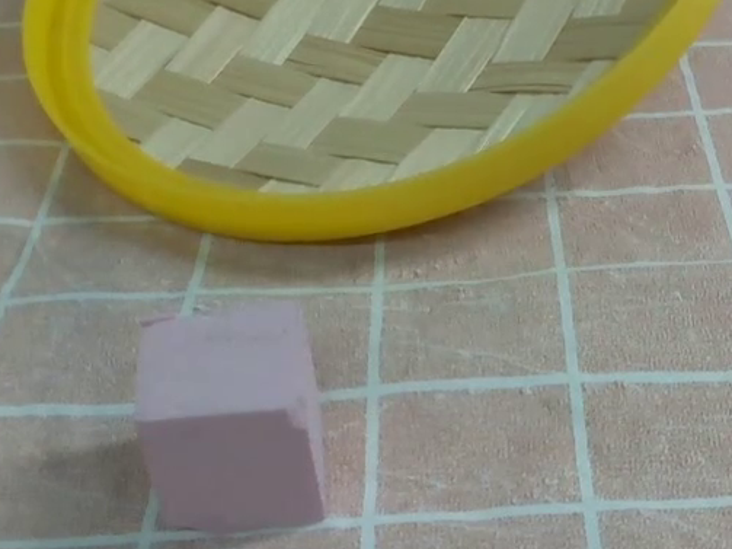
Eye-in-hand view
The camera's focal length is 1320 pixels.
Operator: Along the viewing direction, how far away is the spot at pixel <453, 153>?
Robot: 360 mm
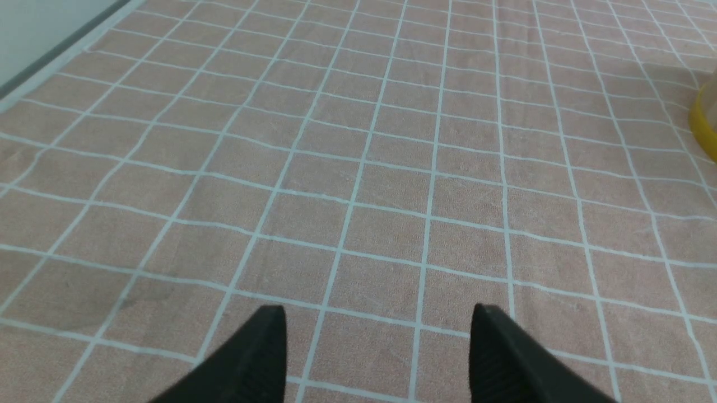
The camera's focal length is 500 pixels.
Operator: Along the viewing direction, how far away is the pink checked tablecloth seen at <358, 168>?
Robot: 319 mm
